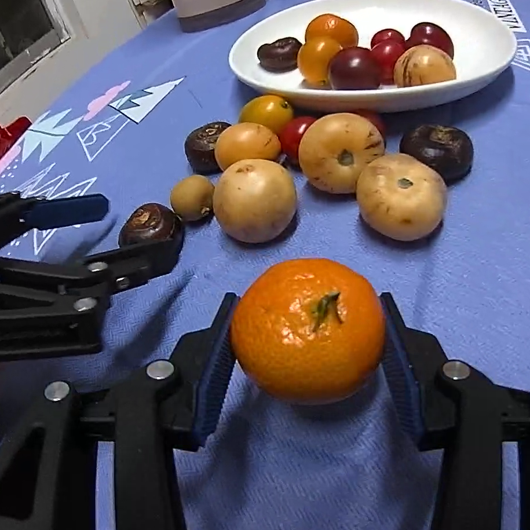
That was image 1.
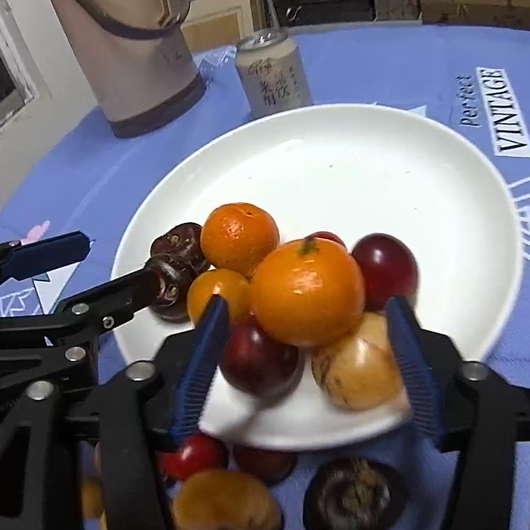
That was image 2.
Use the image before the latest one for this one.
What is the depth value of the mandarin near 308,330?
9.2cm.
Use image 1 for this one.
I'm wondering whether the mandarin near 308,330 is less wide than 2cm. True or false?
False.
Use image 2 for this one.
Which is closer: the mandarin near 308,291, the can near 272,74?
The mandarin.
